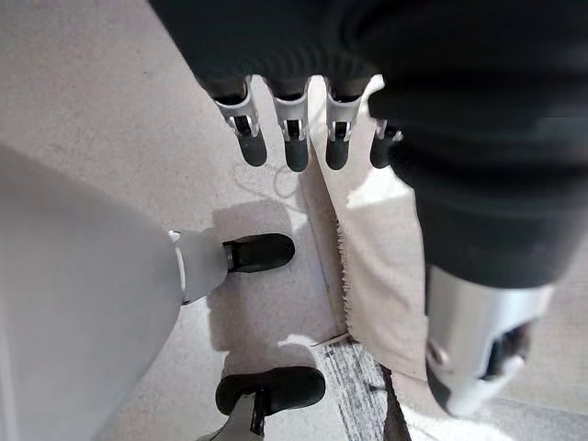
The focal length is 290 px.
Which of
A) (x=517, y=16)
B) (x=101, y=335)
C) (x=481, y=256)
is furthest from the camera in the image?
(x=101, y=335)

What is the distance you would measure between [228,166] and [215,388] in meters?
0.436

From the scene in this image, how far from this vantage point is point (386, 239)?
379 mm

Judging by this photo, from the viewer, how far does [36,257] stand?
4.26 inches

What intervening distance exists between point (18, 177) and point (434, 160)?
148 mm

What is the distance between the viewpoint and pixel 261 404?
0.483 meters

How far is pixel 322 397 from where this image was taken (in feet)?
1.828

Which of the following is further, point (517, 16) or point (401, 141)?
point (401, 141)

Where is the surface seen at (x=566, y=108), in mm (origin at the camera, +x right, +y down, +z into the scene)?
(43, -21, 46)

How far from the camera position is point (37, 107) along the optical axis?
56.8cm

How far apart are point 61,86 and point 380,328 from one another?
74.9cm

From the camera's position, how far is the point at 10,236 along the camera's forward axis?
99mm

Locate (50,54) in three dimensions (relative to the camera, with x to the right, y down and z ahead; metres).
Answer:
(-0.509, -0.373, 0.581)

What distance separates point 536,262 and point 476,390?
0.154ft

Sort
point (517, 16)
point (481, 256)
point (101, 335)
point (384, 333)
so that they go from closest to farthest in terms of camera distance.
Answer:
point (517, 16)
point (481, 256)
point (101, 335)
point (384, 333)

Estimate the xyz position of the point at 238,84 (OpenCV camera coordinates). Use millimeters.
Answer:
(-24, -58, 111)

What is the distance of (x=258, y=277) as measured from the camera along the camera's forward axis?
0.579m

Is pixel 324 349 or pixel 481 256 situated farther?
pixel 324 349

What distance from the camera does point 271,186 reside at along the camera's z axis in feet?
1.930

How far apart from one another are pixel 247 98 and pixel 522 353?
13.2 cm

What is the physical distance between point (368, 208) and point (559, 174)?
1.171 ft

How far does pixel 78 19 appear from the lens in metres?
0.593

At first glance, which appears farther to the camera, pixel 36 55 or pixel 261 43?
pixel 36 55
